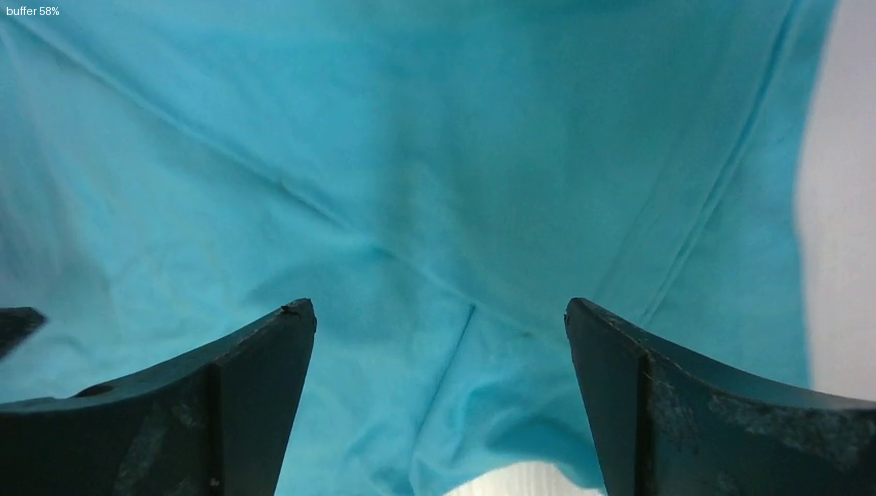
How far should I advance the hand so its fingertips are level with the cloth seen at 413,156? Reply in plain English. The forward offset of the cloth seen at 413,156 from the gripper's fingertips along the gripper's axis is 0.08 metres.
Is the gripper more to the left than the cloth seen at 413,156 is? no
